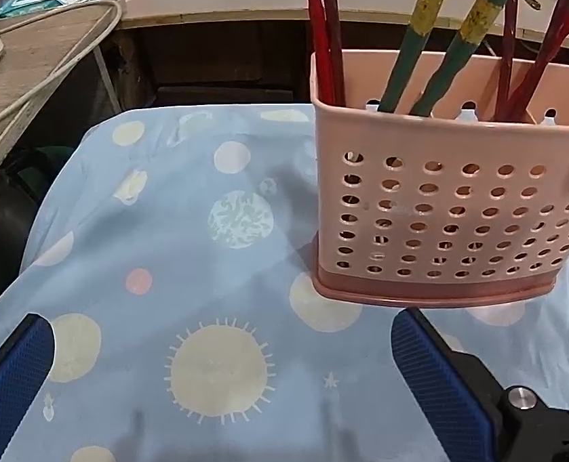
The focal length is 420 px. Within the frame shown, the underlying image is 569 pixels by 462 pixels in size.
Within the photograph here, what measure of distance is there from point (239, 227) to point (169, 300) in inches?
3.02

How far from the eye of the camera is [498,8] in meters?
0.107

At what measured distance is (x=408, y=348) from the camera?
106 mm

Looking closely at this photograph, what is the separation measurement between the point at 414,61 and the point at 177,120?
0.954ft

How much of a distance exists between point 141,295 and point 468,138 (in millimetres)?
228

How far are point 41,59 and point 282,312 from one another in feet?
1.265

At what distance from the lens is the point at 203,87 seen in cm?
72.3

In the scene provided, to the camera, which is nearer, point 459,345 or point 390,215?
point 390,215

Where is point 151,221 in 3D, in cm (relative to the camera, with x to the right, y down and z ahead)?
(-10.2, -0.6, 31.0)

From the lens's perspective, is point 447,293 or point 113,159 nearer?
point 447,293

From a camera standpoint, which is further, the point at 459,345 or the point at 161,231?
the point at 161,231

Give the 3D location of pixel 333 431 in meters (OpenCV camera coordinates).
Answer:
(0.032, 0.117, 0.222)

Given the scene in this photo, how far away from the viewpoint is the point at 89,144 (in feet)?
1.210

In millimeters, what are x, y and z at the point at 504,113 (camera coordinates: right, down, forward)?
(129, -63, 210)

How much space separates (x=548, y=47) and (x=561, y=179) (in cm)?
7.1

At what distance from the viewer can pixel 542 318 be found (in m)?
0.252

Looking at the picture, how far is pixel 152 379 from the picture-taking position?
0.242m

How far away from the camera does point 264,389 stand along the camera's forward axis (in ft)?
0.785

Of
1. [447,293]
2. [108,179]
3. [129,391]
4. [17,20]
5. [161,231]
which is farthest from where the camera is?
[17,20]

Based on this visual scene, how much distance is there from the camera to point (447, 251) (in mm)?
227

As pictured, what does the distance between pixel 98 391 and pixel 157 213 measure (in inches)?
5.67

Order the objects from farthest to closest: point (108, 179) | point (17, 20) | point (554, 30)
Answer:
1. point (17, 20)
2. point (108, 179)
3. point (554, 30)

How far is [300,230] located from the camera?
31.1 centimetres
